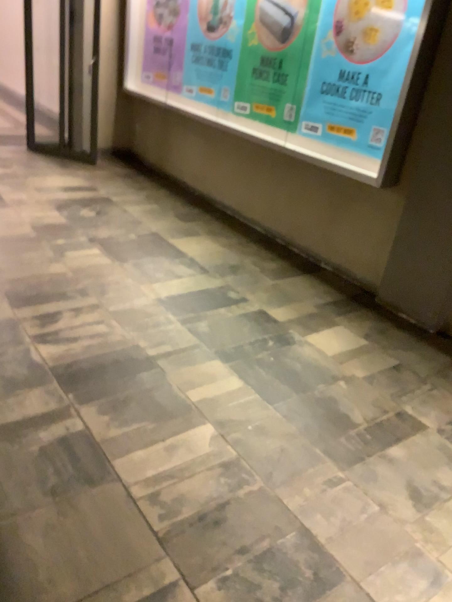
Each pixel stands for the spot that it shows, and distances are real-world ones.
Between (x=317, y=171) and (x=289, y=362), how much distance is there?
1763mm

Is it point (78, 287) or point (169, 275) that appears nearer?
point (78, 287)

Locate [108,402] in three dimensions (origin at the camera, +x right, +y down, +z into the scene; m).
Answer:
(-0.49, 0.46, 2.13)

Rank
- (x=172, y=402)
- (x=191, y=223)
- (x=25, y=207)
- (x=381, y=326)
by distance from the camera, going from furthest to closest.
1. (x=191, y=223)
2. (x=25, y=207)
3. (x=381, y=326)
4. (x=172, y=402)

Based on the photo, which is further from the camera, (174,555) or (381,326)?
(381,326)

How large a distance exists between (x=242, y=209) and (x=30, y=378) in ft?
9.21

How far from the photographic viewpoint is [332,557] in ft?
5.38

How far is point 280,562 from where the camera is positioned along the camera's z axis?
160 cm

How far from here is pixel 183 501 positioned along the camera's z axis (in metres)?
1.75

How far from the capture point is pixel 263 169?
169 inches

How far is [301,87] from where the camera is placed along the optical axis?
3713 millimetres

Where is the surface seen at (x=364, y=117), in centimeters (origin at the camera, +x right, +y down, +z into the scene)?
(92, -116, 331)

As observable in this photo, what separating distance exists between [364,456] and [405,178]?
182 cm

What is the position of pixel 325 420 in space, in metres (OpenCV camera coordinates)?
(0.44, 0.56, 2.23)

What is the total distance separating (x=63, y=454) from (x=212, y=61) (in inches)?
152

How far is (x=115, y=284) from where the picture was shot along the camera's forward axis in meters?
3.03

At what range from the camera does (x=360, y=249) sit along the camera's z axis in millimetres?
3576

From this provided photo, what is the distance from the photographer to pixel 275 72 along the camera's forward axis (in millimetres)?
3957

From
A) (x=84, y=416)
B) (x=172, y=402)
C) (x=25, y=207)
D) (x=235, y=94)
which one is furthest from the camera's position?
(x=235, y=94)

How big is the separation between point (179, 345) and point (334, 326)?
985 mm

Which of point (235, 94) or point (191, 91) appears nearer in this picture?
point (235, 94)

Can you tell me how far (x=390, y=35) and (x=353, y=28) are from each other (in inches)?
12.3

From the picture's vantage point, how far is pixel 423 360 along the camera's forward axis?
2818 mm
